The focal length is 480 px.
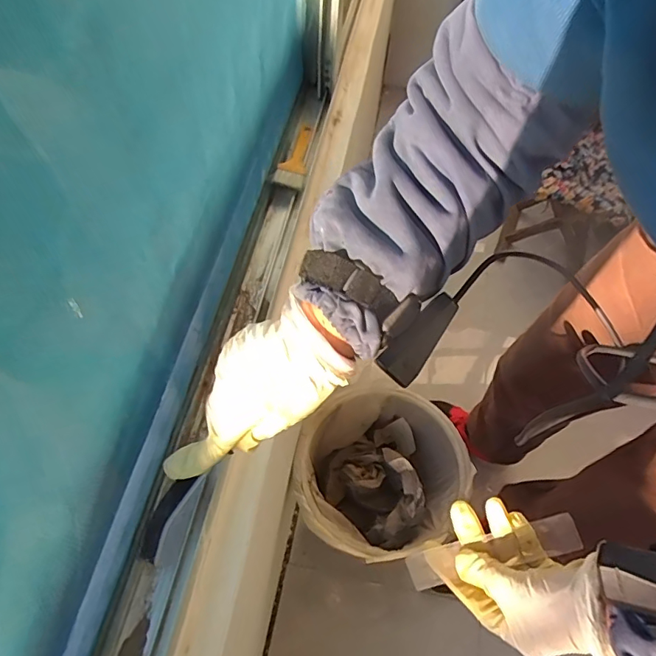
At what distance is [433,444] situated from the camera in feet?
2.73

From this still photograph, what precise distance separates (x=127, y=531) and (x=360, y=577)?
0.65m

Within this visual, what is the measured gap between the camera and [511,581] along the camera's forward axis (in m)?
0.34

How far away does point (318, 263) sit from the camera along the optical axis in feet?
1.10

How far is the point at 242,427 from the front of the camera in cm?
35.4

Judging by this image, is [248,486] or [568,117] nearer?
[568,117]

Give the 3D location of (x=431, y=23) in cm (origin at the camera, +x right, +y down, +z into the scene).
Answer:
(34.8, -102.1, 159.6)

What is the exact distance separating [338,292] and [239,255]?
0.919 ft

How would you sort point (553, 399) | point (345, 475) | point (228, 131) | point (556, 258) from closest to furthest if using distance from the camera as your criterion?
point (228, 131) < point (553, 399) < point (345, 475) < point (556, 258)

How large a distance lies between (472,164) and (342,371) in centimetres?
16.5

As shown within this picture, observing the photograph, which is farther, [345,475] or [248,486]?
[345,475]

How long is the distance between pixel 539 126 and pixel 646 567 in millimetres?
266

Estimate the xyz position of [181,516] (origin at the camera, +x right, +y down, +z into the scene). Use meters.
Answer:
(-0.130, 0.168, 0.423)

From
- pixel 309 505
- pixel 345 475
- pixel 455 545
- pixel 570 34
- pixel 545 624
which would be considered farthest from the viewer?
pixel 345 475

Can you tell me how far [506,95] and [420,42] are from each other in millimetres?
1623

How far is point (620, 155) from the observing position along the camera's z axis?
0.27 m

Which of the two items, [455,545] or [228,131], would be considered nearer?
[455,545]

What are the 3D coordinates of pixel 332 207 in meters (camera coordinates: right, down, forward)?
(0.003, -0.084, 0.332)

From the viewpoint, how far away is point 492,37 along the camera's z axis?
0.27 m

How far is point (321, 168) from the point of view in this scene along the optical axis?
702mm

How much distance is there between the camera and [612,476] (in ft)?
1.84

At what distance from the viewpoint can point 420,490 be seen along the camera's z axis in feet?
2.41

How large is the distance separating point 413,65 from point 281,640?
5.897 feet
